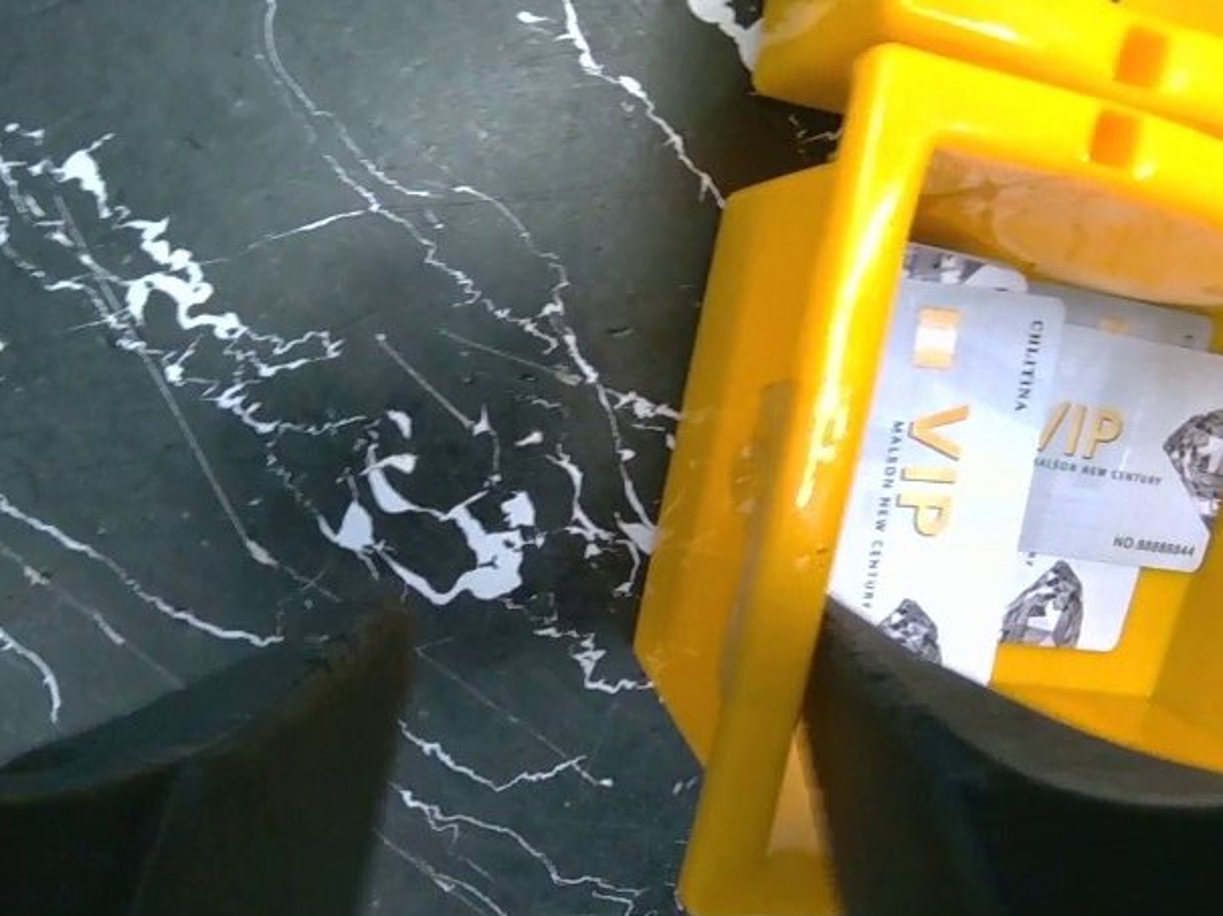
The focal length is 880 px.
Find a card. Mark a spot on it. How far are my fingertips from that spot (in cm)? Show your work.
Where the fingertips would meet: pixel (597, 598), depth ≈ 14.9 cm
Card: pixel (1141, 435), depth ≈ 20.7 cm
Forward = object depth − fingertip depth = 20.7 − 14.9 = 5.8 cm
Right of the fingertips ≈ 12.9 cm
Down from the fingertips ≈ -3.2 cm
Total distance = √(forward² + right² + down²) = √(5.8² + 12.9² + (-3.2)²) = 14.5 cm
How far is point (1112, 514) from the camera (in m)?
0.211
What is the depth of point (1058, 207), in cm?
12.5
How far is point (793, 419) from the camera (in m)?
0.111
